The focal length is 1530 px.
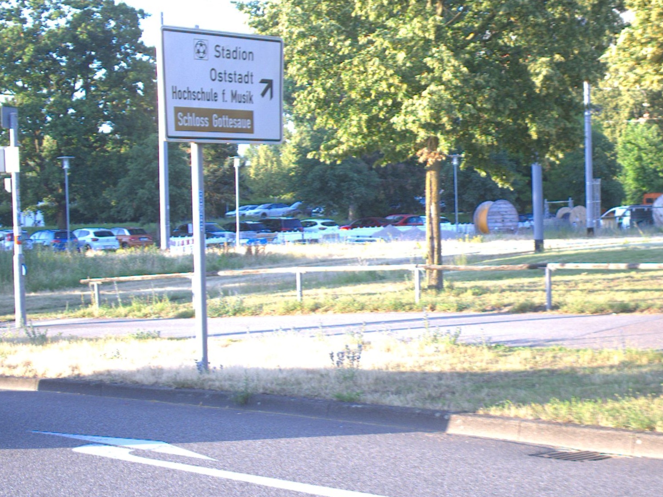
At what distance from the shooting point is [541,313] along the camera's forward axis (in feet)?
70.5

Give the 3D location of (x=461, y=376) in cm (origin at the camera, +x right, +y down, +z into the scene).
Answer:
(125, 123, 1478)

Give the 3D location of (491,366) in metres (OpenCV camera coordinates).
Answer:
(1.61, 1.18, 15.46)

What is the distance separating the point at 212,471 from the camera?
381 inches

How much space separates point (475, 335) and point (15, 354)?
5266mm

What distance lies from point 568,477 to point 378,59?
1564 centimetres

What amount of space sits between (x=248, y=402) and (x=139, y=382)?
5.62ft

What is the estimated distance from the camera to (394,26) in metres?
27.2

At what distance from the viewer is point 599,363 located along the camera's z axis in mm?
15303

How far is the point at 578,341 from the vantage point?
57.3 ft

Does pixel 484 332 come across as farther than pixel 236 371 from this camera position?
Yes

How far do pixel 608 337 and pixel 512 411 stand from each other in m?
6.66

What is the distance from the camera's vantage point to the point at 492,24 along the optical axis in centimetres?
2544

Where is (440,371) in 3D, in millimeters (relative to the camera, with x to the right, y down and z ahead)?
(1085, 1217, 15235)

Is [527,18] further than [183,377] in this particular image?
Yes

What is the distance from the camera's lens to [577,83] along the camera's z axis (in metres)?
24.8

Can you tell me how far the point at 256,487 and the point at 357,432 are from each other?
2466mm

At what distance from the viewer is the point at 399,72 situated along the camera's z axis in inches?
945

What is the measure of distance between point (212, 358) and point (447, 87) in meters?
8.29

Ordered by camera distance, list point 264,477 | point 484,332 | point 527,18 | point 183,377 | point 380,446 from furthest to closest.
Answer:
point 527,18
point 484,332
point 183,377
point 380,446
point 264,477

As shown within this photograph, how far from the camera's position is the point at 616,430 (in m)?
10.4

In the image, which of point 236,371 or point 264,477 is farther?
point 236,371

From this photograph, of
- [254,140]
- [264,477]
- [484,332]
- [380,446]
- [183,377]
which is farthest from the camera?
[484,332]
